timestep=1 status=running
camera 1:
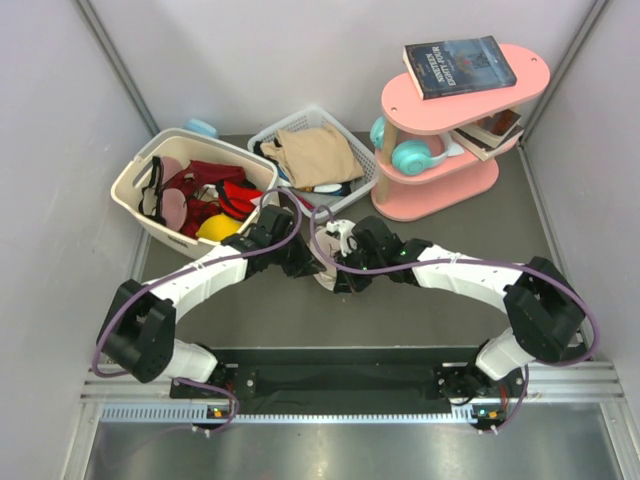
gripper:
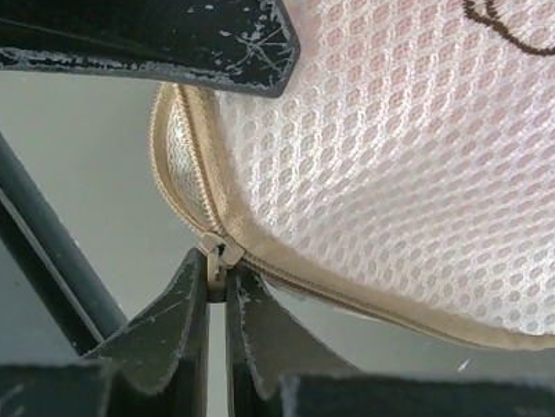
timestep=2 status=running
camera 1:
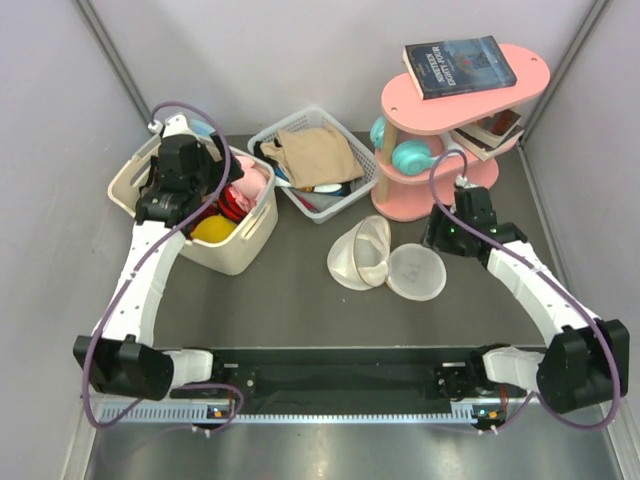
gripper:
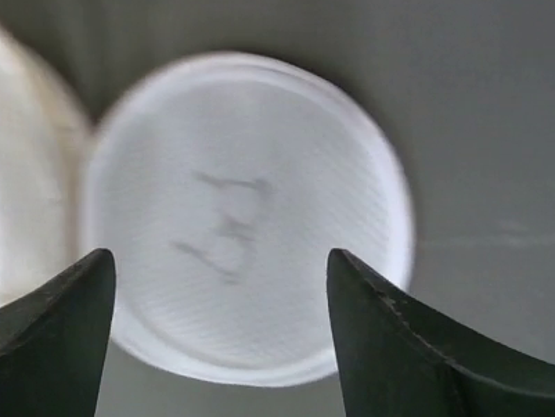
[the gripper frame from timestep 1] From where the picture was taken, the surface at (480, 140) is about 11.9 cm away.
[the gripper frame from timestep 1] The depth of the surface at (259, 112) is 11.2 cm.
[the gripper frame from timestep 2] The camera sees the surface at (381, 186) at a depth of 24.7 cm.
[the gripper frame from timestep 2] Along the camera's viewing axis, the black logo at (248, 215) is 26.2 cm out.
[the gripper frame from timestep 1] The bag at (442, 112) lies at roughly 11.5 cm from the camera.
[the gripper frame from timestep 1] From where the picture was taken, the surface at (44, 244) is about 27.9 cm away.
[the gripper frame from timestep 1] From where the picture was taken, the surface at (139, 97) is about 23.6 cm away.
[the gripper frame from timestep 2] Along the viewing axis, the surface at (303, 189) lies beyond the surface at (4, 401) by 18.1 cm.
